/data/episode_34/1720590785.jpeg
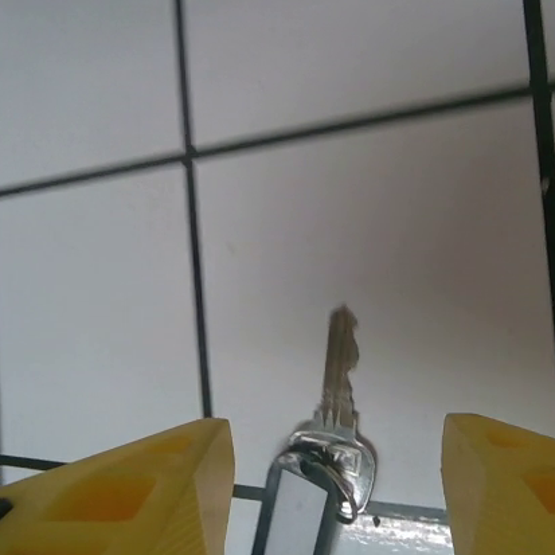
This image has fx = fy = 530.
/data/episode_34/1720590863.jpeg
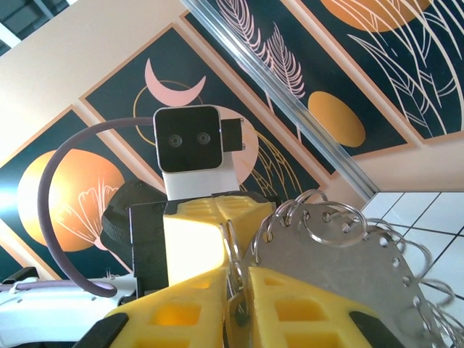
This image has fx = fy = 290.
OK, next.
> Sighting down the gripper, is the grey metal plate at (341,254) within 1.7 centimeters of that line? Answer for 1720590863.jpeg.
no
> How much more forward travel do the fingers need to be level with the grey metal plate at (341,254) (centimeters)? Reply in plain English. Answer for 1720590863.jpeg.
The grey metal plate at (341,254) lies ahead of the gripper tips, along the gripper axis, by 1.8 centimeters.
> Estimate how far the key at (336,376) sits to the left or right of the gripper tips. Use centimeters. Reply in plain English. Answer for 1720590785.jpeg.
Relative to the jaws, the side-to-side position of the key at (336,376) is 0.1 centimeters right.
